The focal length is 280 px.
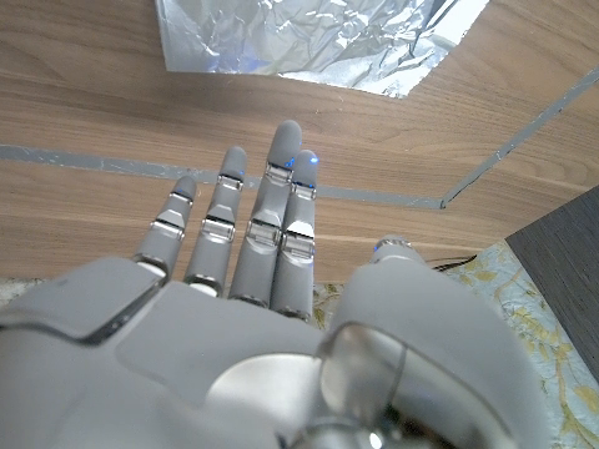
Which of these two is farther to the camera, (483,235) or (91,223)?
(483,235)

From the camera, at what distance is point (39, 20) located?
0.537 ft

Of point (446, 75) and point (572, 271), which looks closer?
point (446, 75)

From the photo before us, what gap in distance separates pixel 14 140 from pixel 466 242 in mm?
640

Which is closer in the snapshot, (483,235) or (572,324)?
(483,235)

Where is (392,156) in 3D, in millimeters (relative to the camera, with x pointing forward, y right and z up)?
(324, 101, 69)

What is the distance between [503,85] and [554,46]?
1.44 inches

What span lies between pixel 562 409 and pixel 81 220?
33.09 inches

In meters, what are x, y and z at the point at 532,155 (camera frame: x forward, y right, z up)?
(0.366, 0.274, 0.075)

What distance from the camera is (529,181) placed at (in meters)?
0.409

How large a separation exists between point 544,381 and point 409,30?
25.92 inches

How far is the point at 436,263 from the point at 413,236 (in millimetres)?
157

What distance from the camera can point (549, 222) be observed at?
1479 mm

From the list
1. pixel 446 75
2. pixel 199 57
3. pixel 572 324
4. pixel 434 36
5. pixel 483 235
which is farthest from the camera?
pixel 572 324

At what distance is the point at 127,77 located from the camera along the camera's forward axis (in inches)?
7.93

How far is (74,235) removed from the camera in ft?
1.087

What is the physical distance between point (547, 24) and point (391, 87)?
0.116 meters

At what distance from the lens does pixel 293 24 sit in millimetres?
191

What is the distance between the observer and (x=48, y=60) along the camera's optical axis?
0.181 m

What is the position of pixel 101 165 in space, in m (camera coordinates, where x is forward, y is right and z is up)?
(0.257, -0.197, 0.054)

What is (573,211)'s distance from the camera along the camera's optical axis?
1408 millimetres

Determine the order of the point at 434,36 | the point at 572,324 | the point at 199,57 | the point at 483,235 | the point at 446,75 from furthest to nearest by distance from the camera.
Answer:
the point at 572,324 > the point at 483,235 > the point at 446,75 > the point at 434,36 > the point at 199,57

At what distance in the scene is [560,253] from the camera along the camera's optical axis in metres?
1.422
